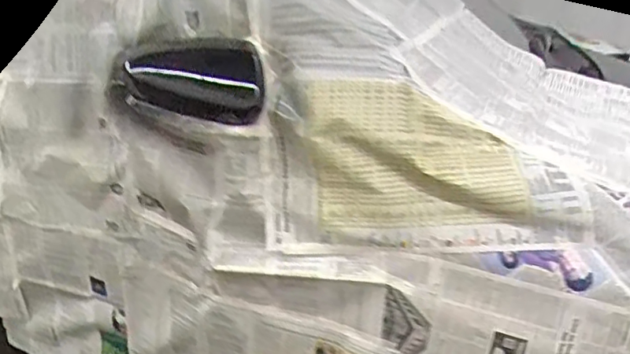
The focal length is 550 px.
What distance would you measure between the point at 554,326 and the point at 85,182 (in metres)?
0.884

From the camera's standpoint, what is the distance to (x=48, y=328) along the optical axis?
4.407 feet

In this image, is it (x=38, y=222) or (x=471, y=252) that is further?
(x=38, y=222)

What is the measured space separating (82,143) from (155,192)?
21.8 cm

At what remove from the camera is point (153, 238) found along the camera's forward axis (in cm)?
106.7

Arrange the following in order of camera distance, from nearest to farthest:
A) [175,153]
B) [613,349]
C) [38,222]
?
1. [613,349]
2. [175,153]
3. [38,222]

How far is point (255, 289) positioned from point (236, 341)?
0.513 ft

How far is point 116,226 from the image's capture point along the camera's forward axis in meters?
1.098

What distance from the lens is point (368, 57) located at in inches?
37.17

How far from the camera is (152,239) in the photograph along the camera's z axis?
1.069m

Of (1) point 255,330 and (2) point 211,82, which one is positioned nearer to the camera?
(2) point 211,82

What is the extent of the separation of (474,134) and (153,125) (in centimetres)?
55.2

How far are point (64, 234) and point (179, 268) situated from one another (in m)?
0.288

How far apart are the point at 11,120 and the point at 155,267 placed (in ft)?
1.387

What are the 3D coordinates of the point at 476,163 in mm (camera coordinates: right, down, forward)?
(255, -22, 868)

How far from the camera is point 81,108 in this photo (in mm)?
1078

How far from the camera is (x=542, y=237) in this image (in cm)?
85.4

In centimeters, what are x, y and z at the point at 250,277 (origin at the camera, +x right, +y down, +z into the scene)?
(-11.9, 18.4, 100.2)

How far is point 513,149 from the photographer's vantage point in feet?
2.938

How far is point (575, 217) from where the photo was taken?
847 millimetres

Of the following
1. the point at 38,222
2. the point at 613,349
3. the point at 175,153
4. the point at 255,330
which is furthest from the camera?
the point at 38,222

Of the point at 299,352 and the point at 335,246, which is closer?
the point at 335,246

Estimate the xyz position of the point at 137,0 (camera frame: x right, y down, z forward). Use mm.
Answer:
(-326, -324, 1005)
